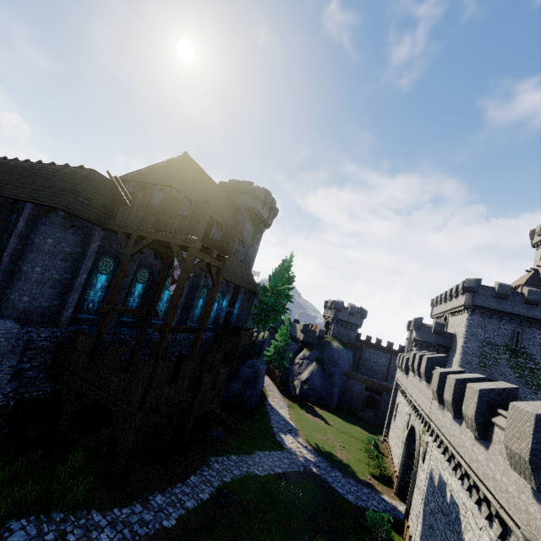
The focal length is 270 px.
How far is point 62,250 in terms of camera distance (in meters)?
14.2

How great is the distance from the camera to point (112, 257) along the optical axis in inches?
668

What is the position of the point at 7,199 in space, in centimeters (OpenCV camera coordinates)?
(-1487, -403, 1527)

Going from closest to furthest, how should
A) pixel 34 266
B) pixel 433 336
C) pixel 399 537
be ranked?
pixel 34 266
pixel 399 537
pixel 433 336

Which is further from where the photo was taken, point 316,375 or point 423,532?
point 316,375

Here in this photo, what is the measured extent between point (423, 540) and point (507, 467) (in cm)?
1123

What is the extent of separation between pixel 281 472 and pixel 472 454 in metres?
14.6

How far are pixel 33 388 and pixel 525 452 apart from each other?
19.3 meters

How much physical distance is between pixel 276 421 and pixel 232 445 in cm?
1175

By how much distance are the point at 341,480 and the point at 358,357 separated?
3076cm

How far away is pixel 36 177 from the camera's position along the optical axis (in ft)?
53.7

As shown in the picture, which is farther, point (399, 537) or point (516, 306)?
point (516, 306)

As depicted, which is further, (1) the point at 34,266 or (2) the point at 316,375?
(2) the point at 316,375

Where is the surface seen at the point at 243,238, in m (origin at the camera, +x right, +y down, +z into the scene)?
(-3.72, -4.42, 37.75)

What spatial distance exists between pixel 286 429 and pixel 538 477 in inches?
1072

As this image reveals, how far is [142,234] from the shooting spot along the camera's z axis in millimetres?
14141

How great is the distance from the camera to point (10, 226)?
15.0 metres

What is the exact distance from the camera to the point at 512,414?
25.8ft

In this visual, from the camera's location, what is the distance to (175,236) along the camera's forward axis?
13.4m

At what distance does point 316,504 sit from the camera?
18.7m

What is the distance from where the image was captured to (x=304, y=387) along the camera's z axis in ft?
144

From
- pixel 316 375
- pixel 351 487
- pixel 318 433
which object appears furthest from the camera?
pixel 316 375

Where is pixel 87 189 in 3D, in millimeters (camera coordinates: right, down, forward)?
(-10302, -4544, 15227)
